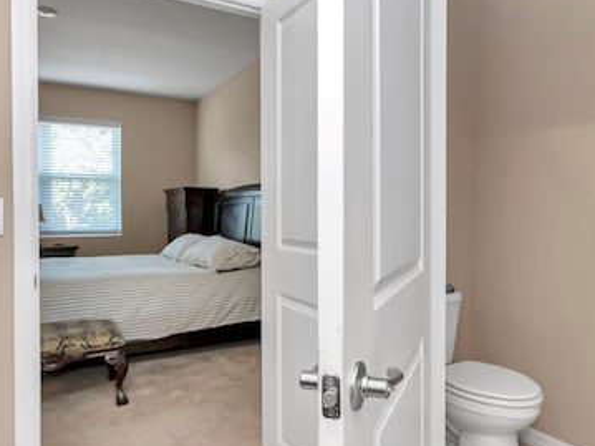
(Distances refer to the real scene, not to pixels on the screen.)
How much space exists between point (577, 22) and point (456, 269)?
1.26 meters

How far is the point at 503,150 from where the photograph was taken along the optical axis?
7.60 feet

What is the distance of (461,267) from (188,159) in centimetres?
488

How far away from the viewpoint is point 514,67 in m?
2.25

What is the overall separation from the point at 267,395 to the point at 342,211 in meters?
1.57

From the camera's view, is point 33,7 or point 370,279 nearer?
point 370,279

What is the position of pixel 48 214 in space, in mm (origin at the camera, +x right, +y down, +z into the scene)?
(-2803, -103, 5973)

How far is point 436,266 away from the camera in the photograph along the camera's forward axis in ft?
4.52

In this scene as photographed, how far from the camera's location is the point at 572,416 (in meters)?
2.06

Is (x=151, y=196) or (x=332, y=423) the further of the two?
(x=151, y=196)

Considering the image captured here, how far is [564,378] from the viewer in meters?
2.09

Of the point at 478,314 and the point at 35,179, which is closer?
the point at 35,179

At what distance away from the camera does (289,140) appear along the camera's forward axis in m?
1.79

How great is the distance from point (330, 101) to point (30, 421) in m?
1.57

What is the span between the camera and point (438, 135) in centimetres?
135

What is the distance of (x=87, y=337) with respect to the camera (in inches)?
121

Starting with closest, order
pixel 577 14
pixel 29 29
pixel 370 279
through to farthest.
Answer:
pixel 370 279 < pixel 29 29 < pixel 577 14

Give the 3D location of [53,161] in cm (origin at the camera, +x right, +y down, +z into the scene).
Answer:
(-277, -72, 600)

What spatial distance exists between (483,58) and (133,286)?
2.80 meters

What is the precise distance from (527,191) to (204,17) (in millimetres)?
2735

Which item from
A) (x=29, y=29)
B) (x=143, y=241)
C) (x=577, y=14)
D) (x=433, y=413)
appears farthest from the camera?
(x=143, y=241)

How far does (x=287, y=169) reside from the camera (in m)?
1.82

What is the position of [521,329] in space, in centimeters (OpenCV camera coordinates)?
(107, 51, 226)
